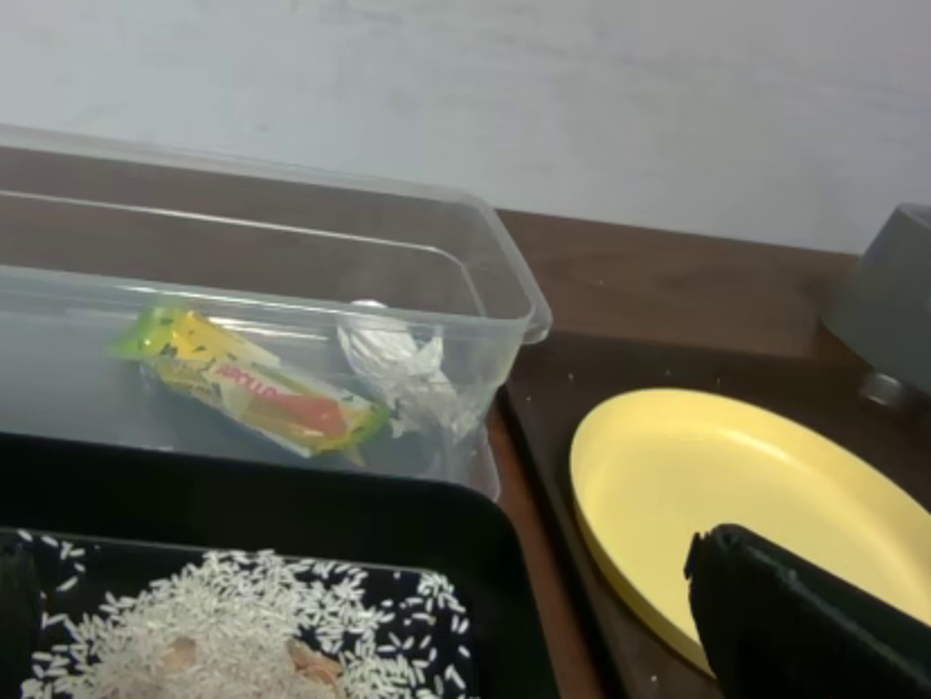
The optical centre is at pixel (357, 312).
### Determine the vector, in cm, from the camera's origin to the snack wrapper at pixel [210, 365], with components along x right, y down, z forward.
(-5.5, 2.0, 27.0)

